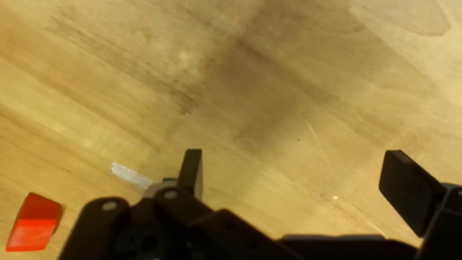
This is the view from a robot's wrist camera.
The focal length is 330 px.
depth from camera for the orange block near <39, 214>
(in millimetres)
301
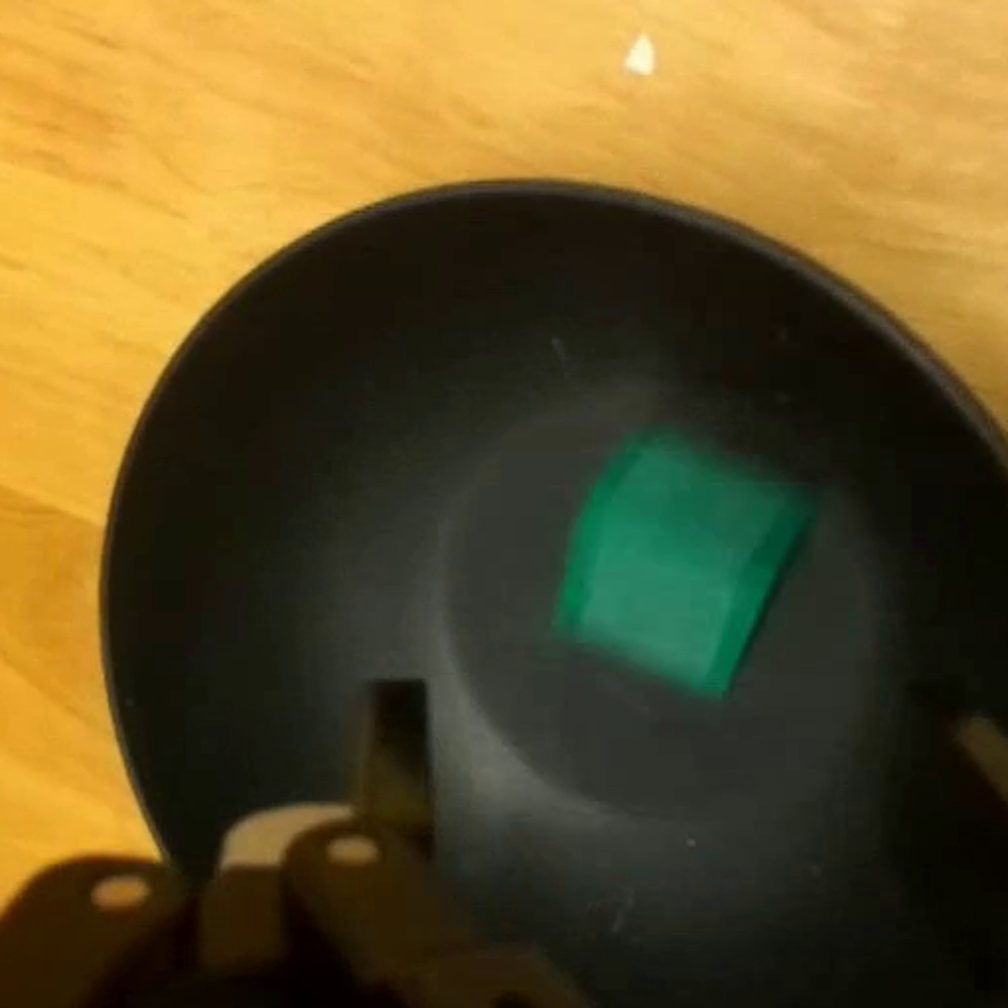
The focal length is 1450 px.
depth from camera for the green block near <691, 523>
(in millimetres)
261
